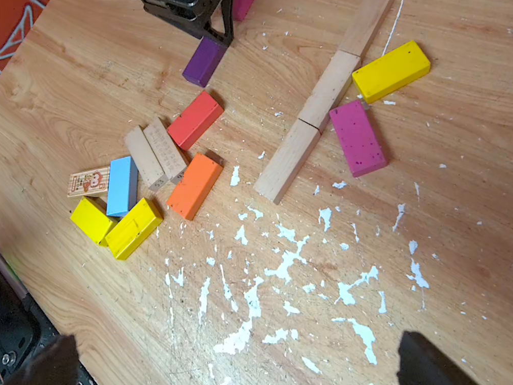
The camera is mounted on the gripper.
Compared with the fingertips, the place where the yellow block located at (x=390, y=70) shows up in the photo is higher.
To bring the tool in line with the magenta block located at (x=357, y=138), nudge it right.
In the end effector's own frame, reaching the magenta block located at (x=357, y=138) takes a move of 102 mm to the right, 31 mm down and 213 mm forward.
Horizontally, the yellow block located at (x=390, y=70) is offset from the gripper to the right.
